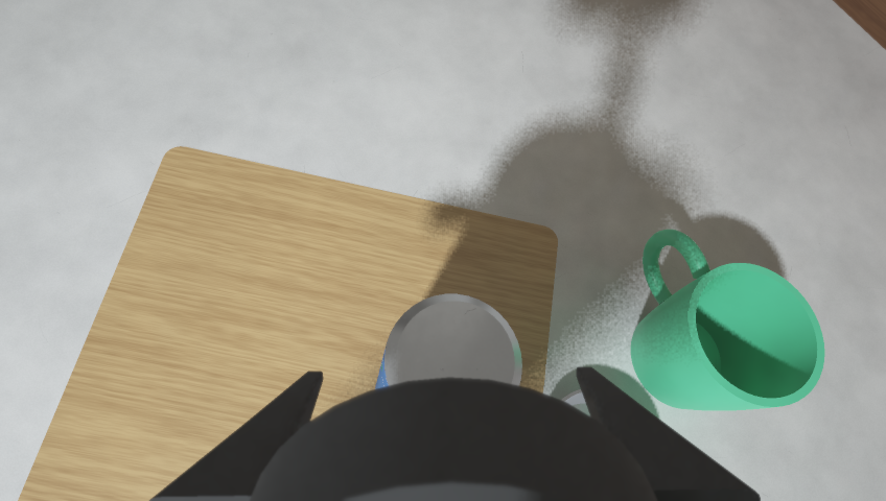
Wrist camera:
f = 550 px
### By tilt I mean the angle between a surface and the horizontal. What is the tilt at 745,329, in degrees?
85 degrees

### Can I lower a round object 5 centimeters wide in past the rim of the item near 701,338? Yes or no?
yes

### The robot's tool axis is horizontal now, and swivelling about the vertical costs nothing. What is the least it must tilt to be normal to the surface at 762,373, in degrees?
4 degrees

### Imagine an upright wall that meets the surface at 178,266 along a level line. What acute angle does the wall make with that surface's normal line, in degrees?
0 degrees

